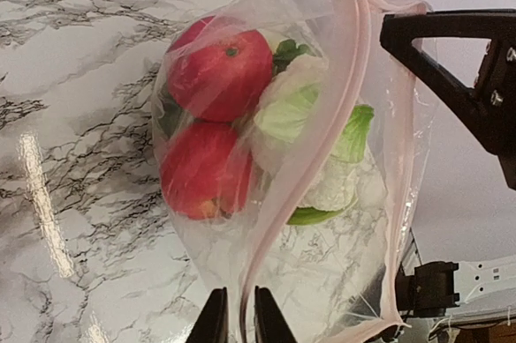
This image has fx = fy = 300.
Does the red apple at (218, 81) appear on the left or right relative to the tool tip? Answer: Confirmed: left.
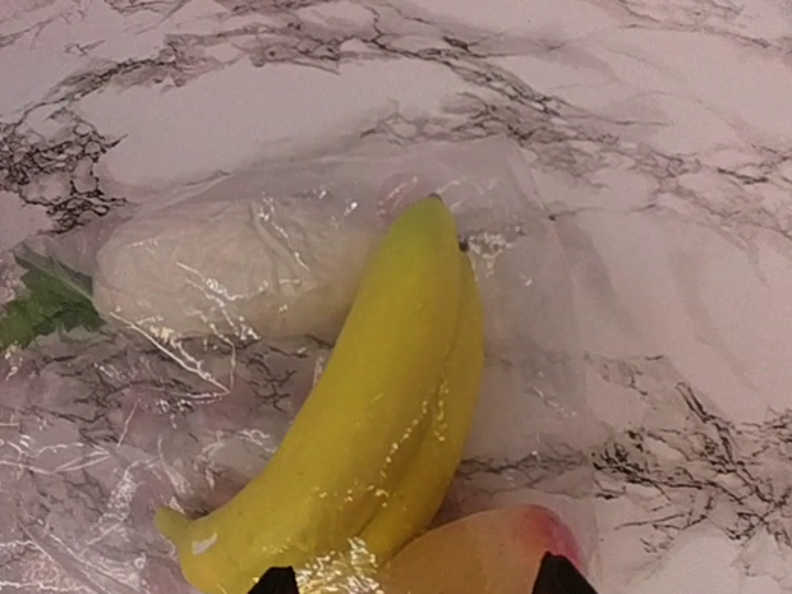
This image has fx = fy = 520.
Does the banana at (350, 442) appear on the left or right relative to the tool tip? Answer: Confirmed: left.
